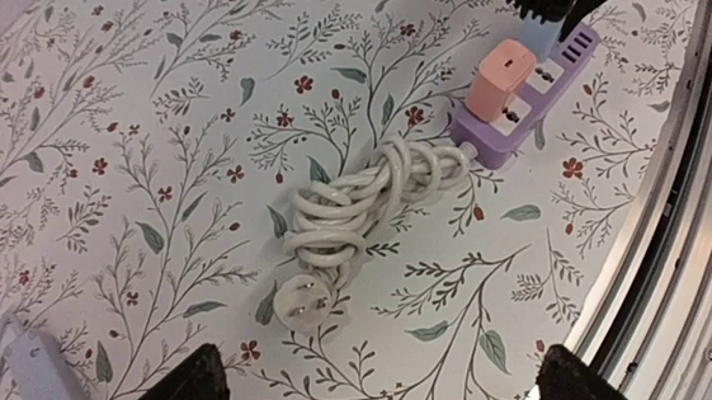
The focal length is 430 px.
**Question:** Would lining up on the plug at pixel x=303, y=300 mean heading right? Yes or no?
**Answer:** no

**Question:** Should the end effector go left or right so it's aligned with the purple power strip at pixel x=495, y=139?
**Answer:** right

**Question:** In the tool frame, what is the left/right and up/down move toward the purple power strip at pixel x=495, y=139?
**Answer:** right 8.0 cm, down 3.0 cm

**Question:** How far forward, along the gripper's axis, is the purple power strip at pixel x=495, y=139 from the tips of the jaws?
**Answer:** 21.1 cm

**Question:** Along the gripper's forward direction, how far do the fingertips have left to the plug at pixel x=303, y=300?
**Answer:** 13.1 cm

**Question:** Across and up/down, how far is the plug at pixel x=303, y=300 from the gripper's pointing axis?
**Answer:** left 4.8 cm, down 10.5 cm

